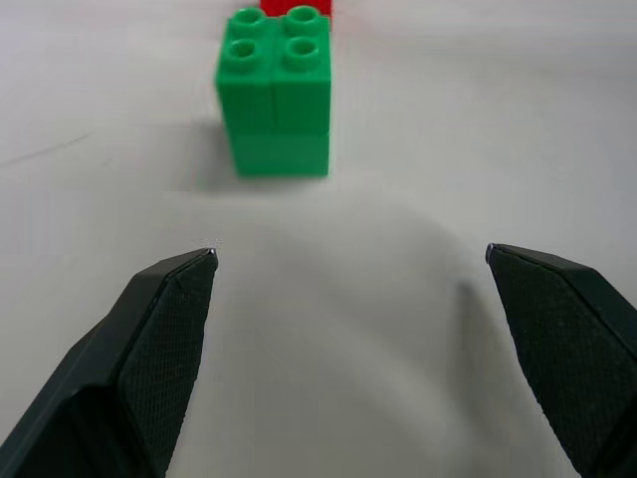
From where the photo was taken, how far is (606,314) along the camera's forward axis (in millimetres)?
63

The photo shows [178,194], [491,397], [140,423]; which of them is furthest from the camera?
[178,194]

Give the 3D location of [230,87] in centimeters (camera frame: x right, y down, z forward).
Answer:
(-2.4, -4.2, 10.6)

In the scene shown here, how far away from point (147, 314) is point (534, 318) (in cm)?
7.5

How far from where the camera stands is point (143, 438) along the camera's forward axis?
6.1 centimetres

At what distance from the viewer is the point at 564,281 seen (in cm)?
7.2

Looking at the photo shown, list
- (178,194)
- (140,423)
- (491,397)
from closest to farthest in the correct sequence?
(140,423), (491,397), (178,194)

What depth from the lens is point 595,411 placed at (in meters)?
0.063

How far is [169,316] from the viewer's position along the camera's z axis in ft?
0.235

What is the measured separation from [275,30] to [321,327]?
0.088 meters

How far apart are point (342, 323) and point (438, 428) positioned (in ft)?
0.109

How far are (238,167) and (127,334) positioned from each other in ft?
0.262

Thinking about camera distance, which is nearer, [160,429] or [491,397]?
[160,429]

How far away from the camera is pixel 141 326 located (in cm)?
6.3

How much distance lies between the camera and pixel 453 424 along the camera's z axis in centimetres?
9.0

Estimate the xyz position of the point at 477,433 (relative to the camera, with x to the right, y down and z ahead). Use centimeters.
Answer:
(3.7, 4.5, 8.9)

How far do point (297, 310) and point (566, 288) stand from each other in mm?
62

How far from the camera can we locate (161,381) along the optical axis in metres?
0.067

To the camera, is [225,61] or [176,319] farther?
[225,61]

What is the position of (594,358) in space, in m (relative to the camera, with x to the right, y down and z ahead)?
(0.045, 0.020, 0.064)

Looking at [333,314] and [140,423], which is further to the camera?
[333,314]

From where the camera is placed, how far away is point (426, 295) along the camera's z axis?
10.7cm

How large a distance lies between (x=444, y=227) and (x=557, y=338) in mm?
52
